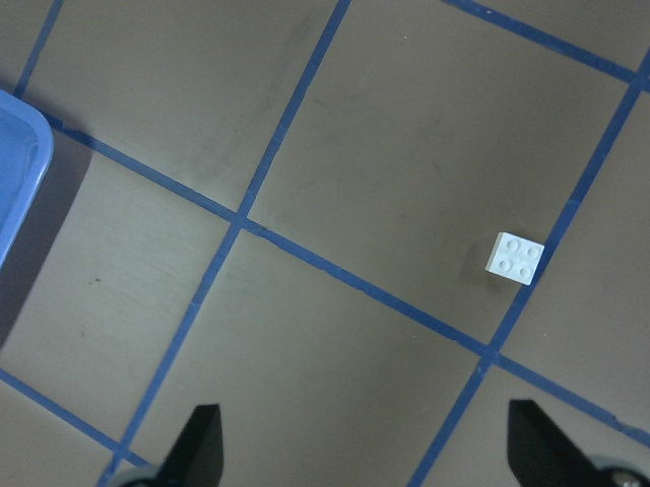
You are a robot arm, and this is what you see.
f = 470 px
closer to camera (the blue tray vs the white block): white block
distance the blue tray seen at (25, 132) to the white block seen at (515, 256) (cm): 44
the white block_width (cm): 3
